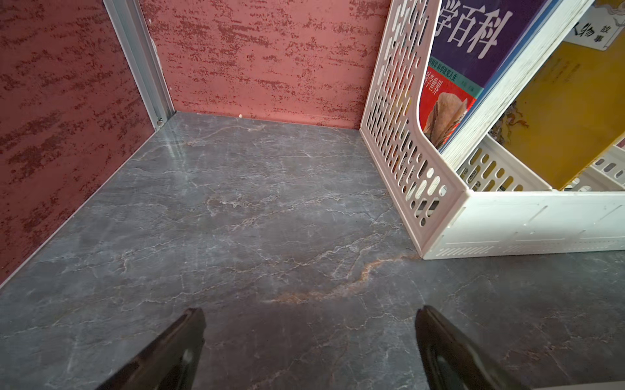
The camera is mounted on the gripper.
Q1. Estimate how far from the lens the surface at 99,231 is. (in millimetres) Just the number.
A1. 218

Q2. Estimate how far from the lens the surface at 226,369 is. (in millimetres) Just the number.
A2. 154

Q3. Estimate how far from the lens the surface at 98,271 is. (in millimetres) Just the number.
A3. 192

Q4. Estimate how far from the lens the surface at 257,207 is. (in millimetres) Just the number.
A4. 259

